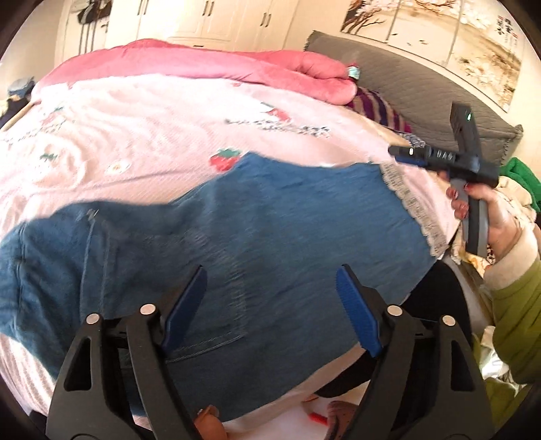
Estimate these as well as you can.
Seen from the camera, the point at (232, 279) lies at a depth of fifteen centimetres.
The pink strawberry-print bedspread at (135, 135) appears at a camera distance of twenty-seven centimetres.
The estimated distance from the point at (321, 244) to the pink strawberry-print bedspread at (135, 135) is thirty-three centimetres.
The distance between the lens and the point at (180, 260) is fourteen centimetres.
